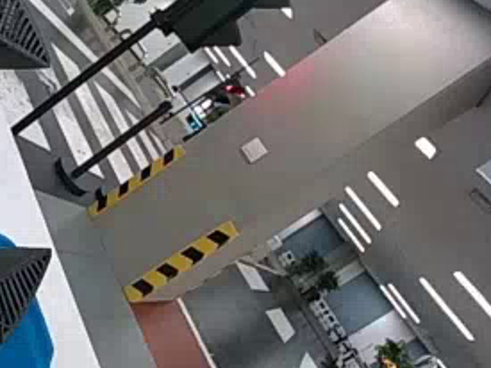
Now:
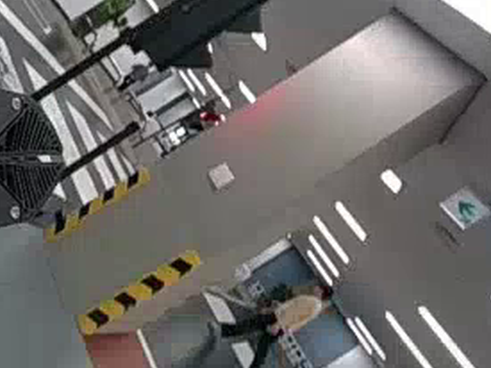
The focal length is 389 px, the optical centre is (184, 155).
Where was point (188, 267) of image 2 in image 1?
[226, 238]
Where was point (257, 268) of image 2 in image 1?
[287, 237]
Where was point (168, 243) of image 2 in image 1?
[204, 216]
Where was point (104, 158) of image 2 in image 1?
[136, 138]
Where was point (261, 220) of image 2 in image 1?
[295, 192]
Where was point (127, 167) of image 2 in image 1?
[158, 145]
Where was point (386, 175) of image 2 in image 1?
[420, 142]
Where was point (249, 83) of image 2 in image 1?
[276, 55]
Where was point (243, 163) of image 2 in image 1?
[276, 137]
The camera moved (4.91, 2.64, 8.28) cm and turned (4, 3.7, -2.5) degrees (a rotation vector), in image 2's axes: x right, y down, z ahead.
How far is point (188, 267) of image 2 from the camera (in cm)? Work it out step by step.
In image 1: (226, 238)
Lens distortion: small
With the camera's turn undone = (226, 238) rotated by (-4, -3.7, 2.5) degrees = (197, 268)
Shift in x = 197 - 188 = 9 px, too small to triangulate
Depth ≈ 220.9 cm
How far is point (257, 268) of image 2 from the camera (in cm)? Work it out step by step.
In image 1: (287, 237)
Lens distortion: small
With the camera's turn undone = (287, 237) rotated by (-4, -3.7, 2.5) degrees = (258, 268)
Shift in x = 258 - 257 = 1 px, too small to triangulate
Depth ≈ 1164.4 cm
